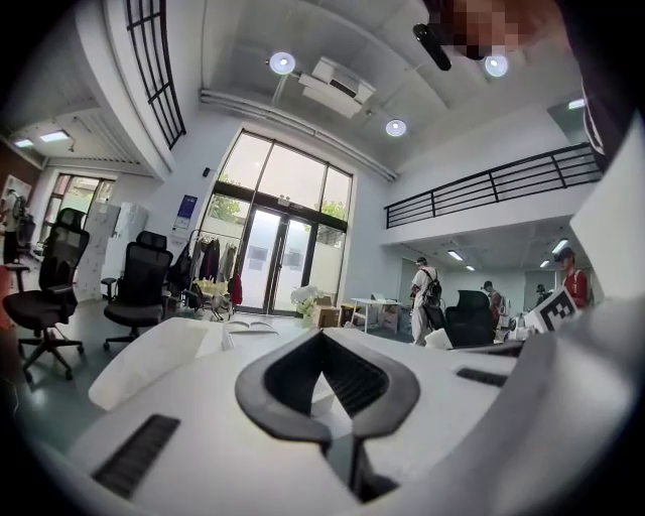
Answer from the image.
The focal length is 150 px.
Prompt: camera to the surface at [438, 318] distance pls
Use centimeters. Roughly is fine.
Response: 166 cm

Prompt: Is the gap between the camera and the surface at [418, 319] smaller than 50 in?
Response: No

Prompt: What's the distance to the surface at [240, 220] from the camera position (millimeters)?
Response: 3139 mm

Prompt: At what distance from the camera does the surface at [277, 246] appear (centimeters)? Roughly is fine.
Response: 352 cm

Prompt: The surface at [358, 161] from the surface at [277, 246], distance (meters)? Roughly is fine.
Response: 3.70 m

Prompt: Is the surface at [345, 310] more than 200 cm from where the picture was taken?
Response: Yes

